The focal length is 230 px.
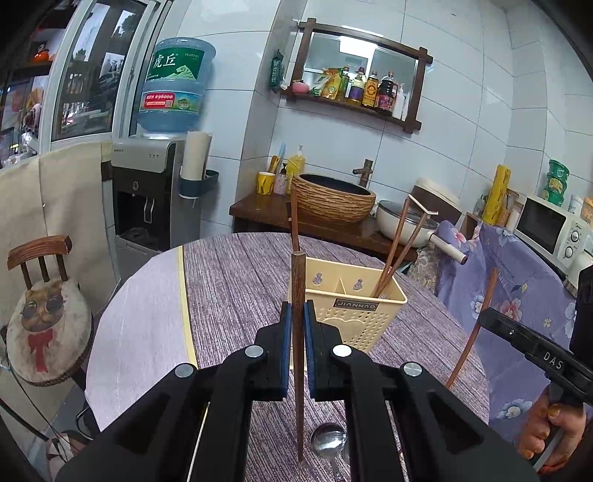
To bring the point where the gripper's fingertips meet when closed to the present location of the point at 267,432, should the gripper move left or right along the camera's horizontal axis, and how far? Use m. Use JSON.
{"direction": "left", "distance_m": 0.035}

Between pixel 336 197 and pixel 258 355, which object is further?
pixel 336 197

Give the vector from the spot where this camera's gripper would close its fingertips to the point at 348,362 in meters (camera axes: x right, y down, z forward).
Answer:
(0.017, 0.003, -0.062)

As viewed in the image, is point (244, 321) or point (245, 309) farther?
point (245, 309)

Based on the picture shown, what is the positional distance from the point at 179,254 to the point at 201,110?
0.673 metres

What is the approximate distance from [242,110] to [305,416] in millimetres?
949

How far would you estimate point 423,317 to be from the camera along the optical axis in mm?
468

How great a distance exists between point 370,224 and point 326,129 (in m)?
0.569

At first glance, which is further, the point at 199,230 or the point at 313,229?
the point at 199,230

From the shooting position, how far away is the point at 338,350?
0.075 m

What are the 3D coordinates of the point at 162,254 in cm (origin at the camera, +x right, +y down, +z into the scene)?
(-31.3, 1.2, 46.2)

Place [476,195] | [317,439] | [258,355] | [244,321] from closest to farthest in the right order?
[258,355], [317,439], [244,321], [476,195]

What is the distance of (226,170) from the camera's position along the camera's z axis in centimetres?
87.3

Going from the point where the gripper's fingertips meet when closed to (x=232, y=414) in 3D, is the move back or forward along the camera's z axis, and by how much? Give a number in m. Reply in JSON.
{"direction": "back", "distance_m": 0.085}

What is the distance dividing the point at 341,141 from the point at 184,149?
0.811 metres

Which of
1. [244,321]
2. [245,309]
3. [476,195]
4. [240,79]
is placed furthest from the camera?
[476,195]

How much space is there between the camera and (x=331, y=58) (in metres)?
0.914

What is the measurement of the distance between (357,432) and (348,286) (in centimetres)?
27.2

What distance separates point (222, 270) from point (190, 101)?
630 millimetres

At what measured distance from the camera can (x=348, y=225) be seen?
92.5 centimetres

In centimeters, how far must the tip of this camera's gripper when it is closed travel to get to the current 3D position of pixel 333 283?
18.0

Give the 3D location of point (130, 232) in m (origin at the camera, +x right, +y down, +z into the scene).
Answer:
(-0.725, -0.073, 0.792)

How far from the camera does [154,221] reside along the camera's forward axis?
719 mm

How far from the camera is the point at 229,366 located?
6.6 centimetres

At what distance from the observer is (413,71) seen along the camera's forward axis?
85.5 cm

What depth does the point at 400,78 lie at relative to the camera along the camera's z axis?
896mm

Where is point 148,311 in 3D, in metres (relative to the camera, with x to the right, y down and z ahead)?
(-0.252, 0.106, 0.316)
